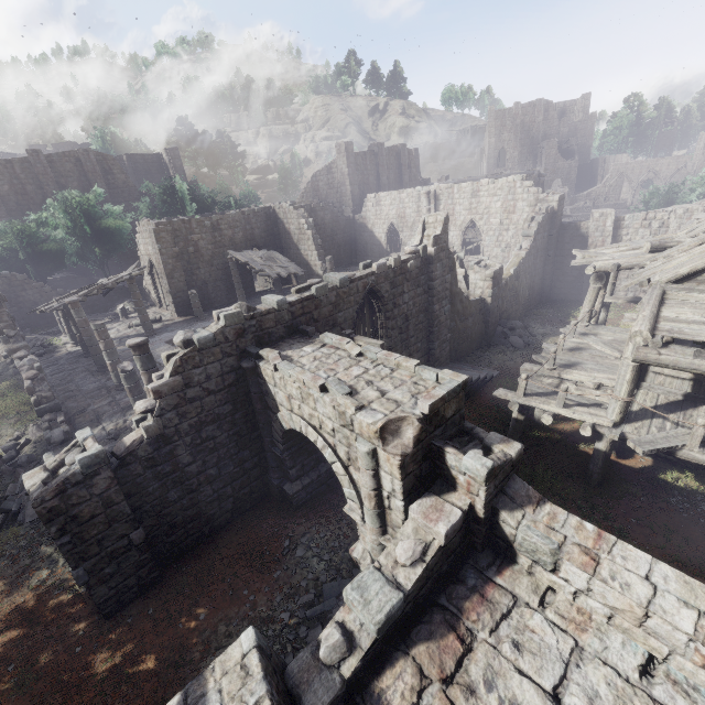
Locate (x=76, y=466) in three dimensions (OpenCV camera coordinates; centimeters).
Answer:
(-562, 232, 718)

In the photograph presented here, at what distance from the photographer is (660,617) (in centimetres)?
477

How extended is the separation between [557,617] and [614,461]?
766 cm

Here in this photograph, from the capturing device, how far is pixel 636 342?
870 centimetres

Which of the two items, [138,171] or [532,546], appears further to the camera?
[138,171]

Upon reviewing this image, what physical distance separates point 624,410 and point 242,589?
10.8 metres

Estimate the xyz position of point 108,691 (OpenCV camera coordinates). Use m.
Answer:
(-4.82, 6.69, 6.96)

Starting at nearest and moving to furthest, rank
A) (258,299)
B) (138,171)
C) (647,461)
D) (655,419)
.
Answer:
(655,419)
(647,461)
(258,299)
(138,171)

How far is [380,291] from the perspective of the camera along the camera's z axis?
13.2 metres

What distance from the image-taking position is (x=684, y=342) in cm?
1310

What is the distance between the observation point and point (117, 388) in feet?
53.9

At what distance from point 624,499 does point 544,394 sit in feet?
11.2

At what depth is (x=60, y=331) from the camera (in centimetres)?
2678

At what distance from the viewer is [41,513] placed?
22.7ft

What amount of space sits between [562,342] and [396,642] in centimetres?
1164

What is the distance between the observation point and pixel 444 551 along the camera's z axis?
20.1 feet

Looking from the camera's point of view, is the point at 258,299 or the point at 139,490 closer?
the point at 139,490

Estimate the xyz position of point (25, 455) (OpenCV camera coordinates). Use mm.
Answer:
(-12371, 3901, 13352)

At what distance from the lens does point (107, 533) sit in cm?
781

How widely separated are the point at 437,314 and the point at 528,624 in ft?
39.8

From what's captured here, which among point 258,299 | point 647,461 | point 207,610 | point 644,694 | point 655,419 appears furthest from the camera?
point 258,299

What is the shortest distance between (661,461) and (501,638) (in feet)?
30.2

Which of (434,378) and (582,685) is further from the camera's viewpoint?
(434,378)
